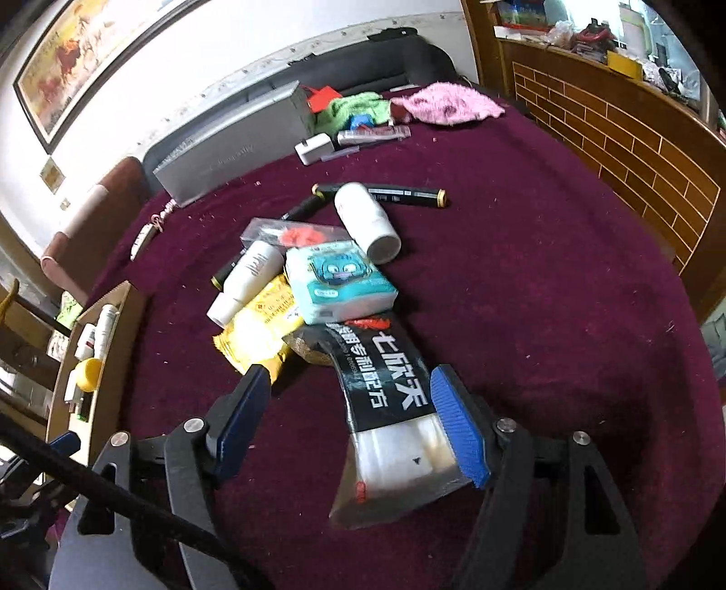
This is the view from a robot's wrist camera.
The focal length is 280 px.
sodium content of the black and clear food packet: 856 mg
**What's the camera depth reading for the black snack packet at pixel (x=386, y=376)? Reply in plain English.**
5.2 in from the camera.

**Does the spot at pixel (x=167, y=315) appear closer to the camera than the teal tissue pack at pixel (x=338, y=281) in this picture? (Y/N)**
N

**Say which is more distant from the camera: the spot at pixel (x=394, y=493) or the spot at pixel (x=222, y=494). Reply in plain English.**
The spot at pixel (x=222, y=494) is the more distant one.

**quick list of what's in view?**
tissue pack, food packets, white bottles, black markers, cardboard box, cloths, framed picture, gripper fingers

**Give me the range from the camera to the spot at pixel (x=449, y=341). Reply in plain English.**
Looks like 6.5 in.

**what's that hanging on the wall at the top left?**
It's a framed picture.

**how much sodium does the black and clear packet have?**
It has 856 mg of sodium.

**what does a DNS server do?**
It translates domain names into IP addresses.

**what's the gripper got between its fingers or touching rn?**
black and clear food packet

